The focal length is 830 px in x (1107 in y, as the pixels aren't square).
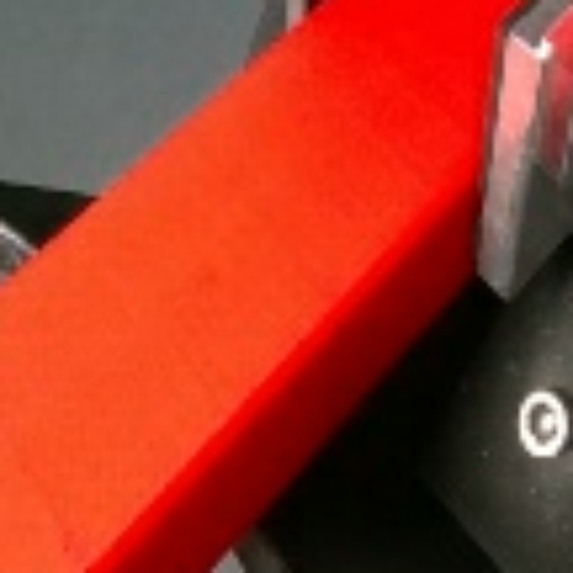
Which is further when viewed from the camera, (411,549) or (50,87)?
(50,87)

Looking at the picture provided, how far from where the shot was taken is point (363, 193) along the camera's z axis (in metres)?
0.135

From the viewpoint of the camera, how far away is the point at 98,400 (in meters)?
0.122

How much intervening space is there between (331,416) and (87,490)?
0.133ft

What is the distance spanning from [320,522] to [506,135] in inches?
2.25

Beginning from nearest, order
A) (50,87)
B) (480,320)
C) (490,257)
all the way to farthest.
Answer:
(490,257) → (480,320) → (50,87)

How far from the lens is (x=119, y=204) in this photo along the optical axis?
13.9 cm

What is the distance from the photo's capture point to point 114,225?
13.8 cm

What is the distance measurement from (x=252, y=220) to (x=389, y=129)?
0.088 feet

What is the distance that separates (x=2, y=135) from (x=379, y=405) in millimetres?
155

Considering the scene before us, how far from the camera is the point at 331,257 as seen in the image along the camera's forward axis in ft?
0.426

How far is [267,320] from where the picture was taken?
0.126 meters

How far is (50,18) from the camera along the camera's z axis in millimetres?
258

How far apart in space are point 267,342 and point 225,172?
0.086 ft

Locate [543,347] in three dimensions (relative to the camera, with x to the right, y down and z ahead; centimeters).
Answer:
(4.9, 0.9, 15.4)

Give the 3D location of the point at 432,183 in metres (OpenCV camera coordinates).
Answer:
(0.024, -0.013, 0.135)

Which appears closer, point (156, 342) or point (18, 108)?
point (156, 342)

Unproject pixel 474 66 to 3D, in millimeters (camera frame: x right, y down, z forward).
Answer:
(33, -29, 145)

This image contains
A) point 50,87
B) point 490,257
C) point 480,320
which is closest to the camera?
point 490,257

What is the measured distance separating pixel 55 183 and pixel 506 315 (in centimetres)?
14.9

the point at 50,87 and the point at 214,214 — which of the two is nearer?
the point at 214,214

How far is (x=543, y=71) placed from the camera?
113 millimetres

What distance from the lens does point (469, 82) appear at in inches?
5.66
